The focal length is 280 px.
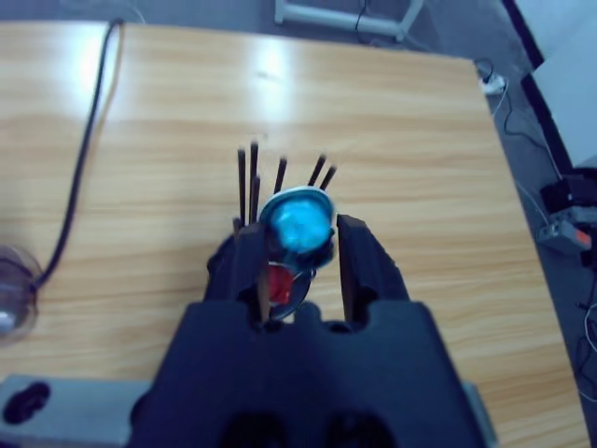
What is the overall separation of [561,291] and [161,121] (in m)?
1.785

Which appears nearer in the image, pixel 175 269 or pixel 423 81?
pixel 175 269

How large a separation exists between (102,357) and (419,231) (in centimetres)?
38.4

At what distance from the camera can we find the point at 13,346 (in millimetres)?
249

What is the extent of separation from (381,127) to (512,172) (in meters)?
1.514

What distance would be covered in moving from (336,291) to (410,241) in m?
0.125

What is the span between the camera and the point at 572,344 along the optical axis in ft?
4.120

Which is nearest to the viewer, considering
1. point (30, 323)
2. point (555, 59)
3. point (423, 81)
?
point (30, 323)

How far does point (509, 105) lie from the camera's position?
1.675 meters

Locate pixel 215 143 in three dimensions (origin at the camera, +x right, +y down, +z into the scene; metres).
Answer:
(-0.115, -0.119, 0.352)

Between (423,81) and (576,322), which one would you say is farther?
(576,322)

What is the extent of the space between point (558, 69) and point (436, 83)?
1.804 metres

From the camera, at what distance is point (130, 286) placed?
0.285 metres

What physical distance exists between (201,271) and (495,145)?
482 millimetres

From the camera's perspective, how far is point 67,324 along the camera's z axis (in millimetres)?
264

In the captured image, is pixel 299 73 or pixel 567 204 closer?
pixel 299 73

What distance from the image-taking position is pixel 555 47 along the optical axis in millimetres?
1694

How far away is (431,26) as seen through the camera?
1748 millimetres

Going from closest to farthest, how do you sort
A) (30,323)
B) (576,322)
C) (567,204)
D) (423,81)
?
(30,323) < (423,81) < (576,322) < (567,204)

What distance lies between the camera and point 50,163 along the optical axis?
304 mm

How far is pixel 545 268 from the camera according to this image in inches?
53.03

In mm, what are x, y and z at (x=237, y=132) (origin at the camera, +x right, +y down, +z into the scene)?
(-90, -137, 363)

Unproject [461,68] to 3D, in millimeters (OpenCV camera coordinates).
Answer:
(275, -299, 488)
